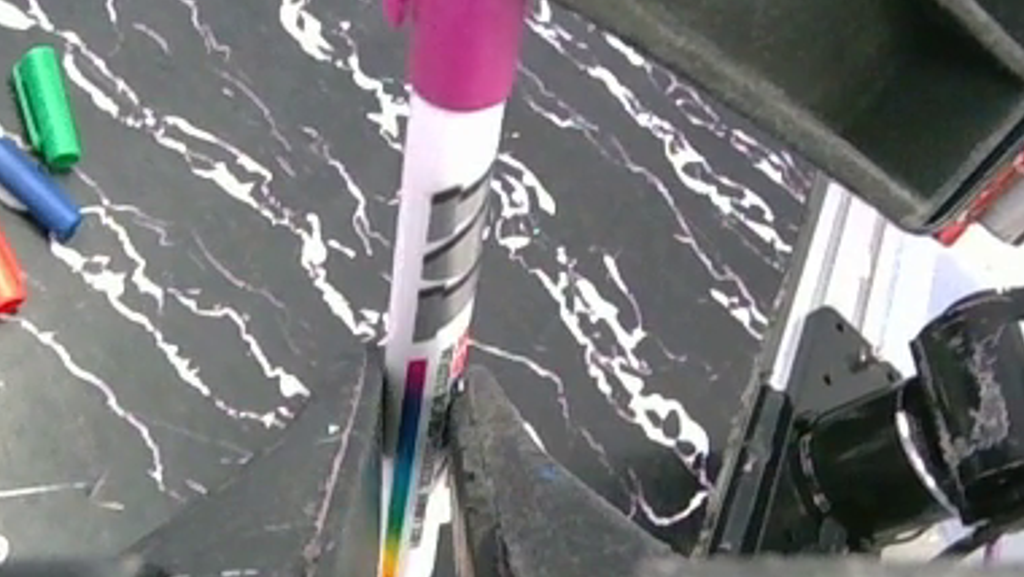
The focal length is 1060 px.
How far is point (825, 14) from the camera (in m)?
0.12
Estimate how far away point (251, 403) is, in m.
0.35
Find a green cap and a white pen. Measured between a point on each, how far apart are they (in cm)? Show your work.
Green cap: at (47, 103), depth ≈ 34.8 cm
White pen: at (443, 208), depth ≈ 12.2 cm
Offset in the image plane ≈ 13.5 cm
Depth offset = 34.8 - 12.2 = 22.6 cm
Straight-line distance = sqrt(offset in the image plane^2 + depth offset^2) = sqrt(13.5^2 + 22.6^2) = 26.3 cm
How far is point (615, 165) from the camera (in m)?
0.52
